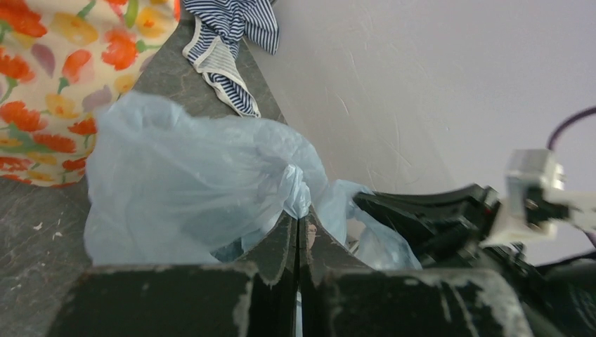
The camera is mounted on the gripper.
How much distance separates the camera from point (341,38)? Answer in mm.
757mm
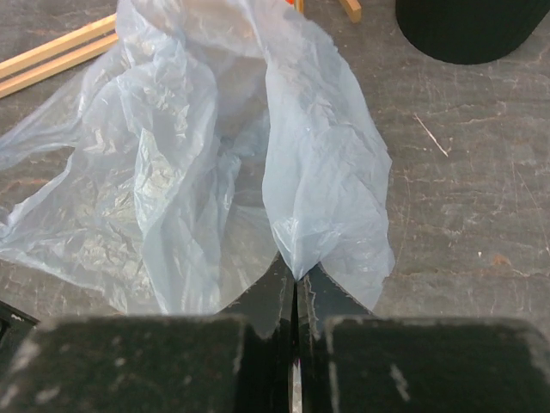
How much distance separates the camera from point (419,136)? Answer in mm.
448mm
